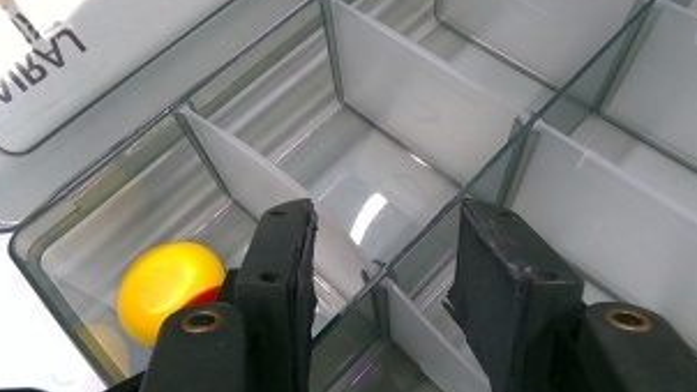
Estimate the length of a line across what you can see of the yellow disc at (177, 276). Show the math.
True size: about 2.7 cm
Edges: (121, 320), (209, 252)
Size in the image = sqrt((209 - 121)^2 + (320 - 252)^2) = 111 px
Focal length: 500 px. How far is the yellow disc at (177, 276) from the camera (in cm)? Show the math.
Distance from the camera = focal length * true size / size in the image = 500 * 2.7 / 111 = 12.2 cm
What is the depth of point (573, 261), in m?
0.14
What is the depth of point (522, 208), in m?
0.13
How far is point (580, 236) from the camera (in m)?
0.12
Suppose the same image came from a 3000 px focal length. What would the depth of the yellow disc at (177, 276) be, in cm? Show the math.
Distance from the camera = focal length * true size / size in the image = 3000 * 2.7 / 111 = 73.0 cm
